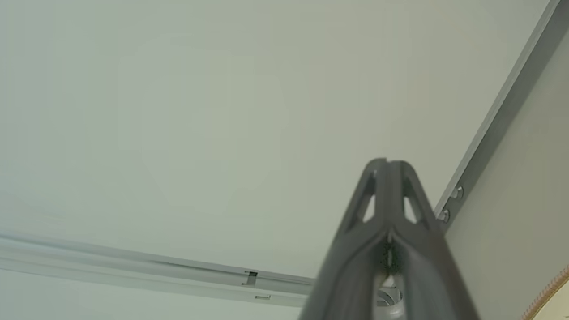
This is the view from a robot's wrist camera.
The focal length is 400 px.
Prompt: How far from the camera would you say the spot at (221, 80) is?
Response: 831 millimeters

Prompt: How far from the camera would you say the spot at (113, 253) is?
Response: 1130 millimeters

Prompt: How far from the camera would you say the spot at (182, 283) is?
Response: 1055 millimeters

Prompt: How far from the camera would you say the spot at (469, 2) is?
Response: 674 millimeters

